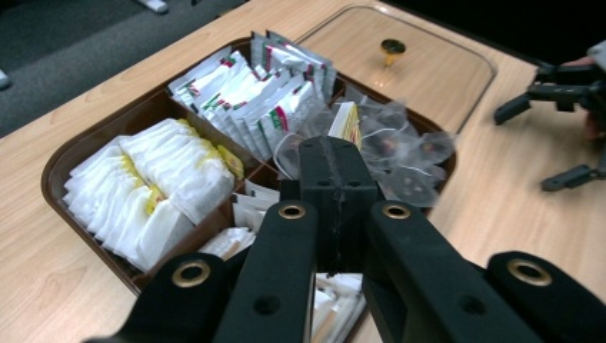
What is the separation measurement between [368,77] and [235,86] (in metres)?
0.188

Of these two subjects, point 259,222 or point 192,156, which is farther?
point 192,156

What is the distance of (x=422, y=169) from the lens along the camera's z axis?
25.0cm

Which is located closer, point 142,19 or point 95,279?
point 95,279

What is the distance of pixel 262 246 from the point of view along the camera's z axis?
0.066 metres

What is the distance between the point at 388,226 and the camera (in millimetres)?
73

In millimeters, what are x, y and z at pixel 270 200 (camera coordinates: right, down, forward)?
(-23, 23, 234)

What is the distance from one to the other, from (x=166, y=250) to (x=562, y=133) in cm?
45.3

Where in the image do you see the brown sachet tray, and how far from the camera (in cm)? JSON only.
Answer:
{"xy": [62, 167], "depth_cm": 24.2}

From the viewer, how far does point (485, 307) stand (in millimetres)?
49

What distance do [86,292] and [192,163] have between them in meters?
0.128

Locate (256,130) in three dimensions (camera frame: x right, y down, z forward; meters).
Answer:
(-0.040, -0.036, 0.274)

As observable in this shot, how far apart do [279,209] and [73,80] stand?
5.621 ft

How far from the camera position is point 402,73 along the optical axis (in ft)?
1.365

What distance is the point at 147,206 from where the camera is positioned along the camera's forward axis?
246 millimetres

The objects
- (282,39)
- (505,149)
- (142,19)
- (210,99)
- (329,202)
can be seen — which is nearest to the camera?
(329,202)

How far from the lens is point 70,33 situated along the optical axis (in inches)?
62.15

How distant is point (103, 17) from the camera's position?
5.485 feet
